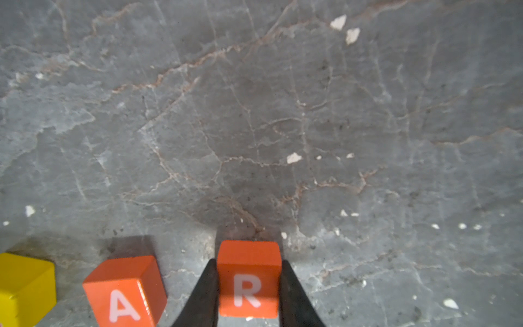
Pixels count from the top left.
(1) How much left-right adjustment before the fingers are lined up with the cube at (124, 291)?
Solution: left: 61 mm
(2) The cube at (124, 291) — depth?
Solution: 87 mm
